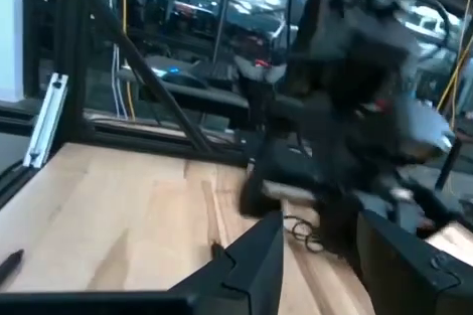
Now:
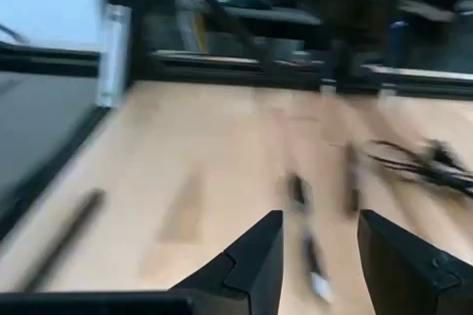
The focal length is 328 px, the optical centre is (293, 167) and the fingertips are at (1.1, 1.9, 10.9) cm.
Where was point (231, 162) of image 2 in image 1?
[158, 228]
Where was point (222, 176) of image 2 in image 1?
[148, 240]
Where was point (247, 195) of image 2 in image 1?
[172, 259]
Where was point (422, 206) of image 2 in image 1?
[324, 275]
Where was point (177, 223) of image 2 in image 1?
[105, 279]
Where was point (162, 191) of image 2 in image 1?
[85, 251]
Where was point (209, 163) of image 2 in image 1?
[135, 227]
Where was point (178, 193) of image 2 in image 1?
[104, 253]
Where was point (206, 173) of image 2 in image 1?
[132, 236]
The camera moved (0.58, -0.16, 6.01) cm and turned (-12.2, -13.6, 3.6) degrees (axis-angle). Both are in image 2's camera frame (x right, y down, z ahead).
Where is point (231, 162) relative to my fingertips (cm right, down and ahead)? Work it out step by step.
In image 1: (158, 228)
Lens distortion: small, but the point shifts too little to triangulate reliably
Depth by eye ~ 35.3 cm
Right of the camera = (x - centre x) * depth / focal length = (231 - 293) * 35.3 / 328 = -6.7 cm
Down from the camera = (y - centre y) * depth / focal length = (162 - 167) * 35.3 / 328 = -0.5 cm
Offset = (right, down, depth) - fingertips = (-6.7, -0.5, 35.3) - (1.1, 1.9, 10.9) = (-7.8, -2.4, 24.4) cm
Would closing now pinch that exact spot? no
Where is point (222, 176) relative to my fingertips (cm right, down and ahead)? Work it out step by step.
In image 1: (148, 240)
Lens distortion: small
Without the rotation = (148, 240) rotated by (12.2, 13.6, -3.6) degrees = (238, 172)
Disparity in x = 238 - 222 = 16 px
Pixels from centre = 238 - 293 = -55 px
Depth = (focal length * move right - pixels from centre * move ahead) / disparity = (328 * 0.58 - (-55) * 6.01) / 16 = (190.24 - (-330.55)) / 16 = 520.79 / 16 = 32.5 cm
Right of the camera = (x - centre x) * depth / focal length = (222 - 293) * 32.5 / 328 = -7.0 cm
Down from the camera = (y - centre y) * depth / focal length = (176 - 167) * 32.5 / 328 = 0.9 cm
Offset = (right, down, depth) - fingertips = (-7.0, 0.9, 32.5) - (1.1, 1.9, 10.9) = (-8.1, -1.0, 21.6) cm
Would closing now pinch that exact spot? no
